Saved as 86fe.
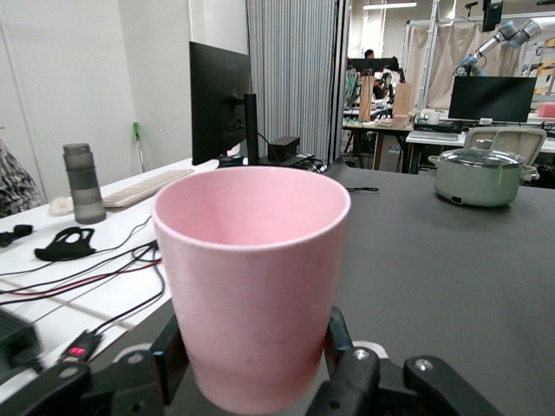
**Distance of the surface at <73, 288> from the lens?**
~63.6cm.

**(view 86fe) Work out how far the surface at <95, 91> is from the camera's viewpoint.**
~227.1cm.

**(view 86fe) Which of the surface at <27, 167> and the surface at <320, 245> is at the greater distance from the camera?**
The surface at <27, 167>.

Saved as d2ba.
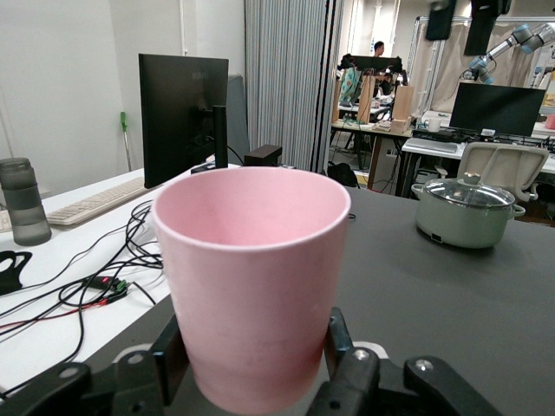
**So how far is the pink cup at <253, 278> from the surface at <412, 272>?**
~81.0cm.

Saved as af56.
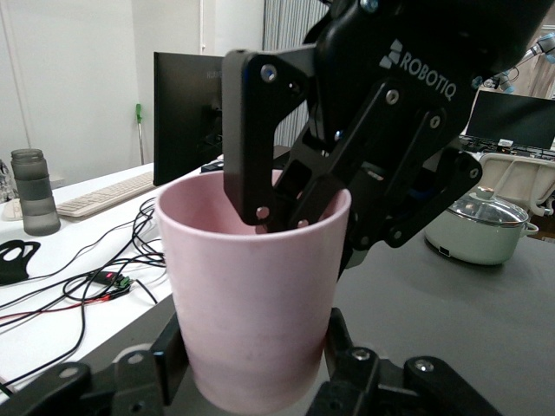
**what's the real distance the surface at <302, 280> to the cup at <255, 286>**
~1.4cm.

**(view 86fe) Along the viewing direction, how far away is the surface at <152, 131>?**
~257.4cm.

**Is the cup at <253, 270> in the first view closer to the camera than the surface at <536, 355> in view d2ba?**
Yes.

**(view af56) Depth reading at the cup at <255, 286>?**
~9.2cm.

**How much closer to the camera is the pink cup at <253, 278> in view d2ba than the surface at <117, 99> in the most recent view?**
227.5cm.

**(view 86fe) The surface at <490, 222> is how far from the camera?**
~92.5cm.

